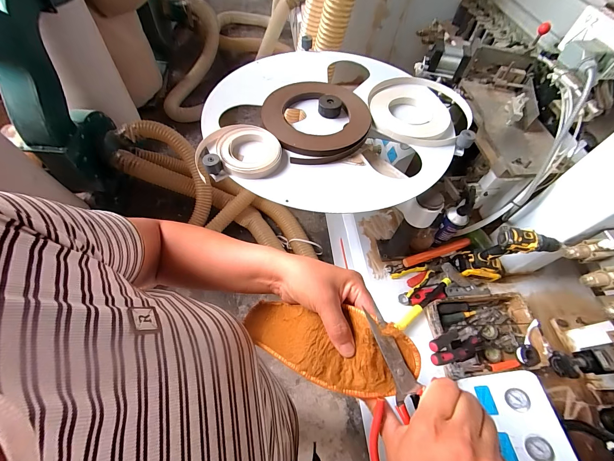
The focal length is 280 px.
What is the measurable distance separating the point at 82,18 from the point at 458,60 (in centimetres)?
172.2

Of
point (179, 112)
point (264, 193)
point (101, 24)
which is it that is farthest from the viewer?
point (179, 112)

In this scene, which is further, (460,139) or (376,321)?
(460,139)

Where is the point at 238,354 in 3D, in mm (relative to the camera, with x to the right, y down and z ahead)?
(-73, 131, 294)

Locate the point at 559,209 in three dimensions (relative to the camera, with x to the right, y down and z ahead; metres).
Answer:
(0.697, -0.058, 0.763)

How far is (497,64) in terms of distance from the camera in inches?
38.28

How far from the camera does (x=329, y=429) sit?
1260 millimetres

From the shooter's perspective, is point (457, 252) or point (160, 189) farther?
point (160, 189)

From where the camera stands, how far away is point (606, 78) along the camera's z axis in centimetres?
65.1

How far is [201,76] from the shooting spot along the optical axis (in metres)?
2.395

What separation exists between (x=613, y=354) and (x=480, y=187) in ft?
1.760

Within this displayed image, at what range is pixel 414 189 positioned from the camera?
0.696 meters

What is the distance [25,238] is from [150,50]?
2.577m

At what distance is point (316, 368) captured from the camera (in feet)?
0.939

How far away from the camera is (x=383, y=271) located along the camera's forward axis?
96.0cm

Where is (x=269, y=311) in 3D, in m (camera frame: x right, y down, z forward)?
(-0.052, 0.111, 0.379)

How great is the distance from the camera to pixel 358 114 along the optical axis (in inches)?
32.75

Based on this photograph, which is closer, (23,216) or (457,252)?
(23,216)

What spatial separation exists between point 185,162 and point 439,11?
5.270 ft

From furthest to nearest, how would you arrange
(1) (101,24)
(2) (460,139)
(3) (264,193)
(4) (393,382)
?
(1) (101,24)
(2) (460,139)
(3) (264,193)
(4) (393,382)

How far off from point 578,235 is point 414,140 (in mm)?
486

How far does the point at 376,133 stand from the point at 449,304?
1.863ft

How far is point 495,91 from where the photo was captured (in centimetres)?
99.7
